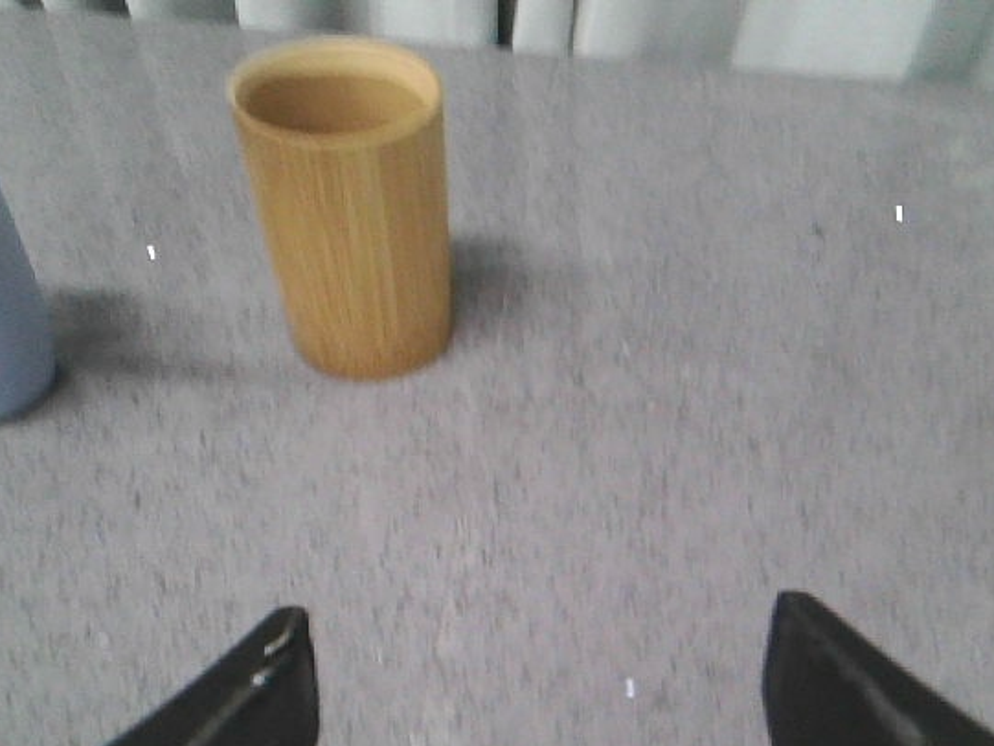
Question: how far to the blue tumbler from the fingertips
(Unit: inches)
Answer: Roughly 13.3 inches.

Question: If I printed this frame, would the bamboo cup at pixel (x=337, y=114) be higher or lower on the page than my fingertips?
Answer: The bamboo cup at pixel (x=337, y=114) is higher in the frame.

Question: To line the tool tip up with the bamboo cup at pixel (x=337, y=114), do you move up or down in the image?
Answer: Up, in its own frame.

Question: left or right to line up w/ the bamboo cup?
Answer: I'd say left.

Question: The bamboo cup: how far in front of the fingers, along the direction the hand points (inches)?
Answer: Looks like 12.0 inches.

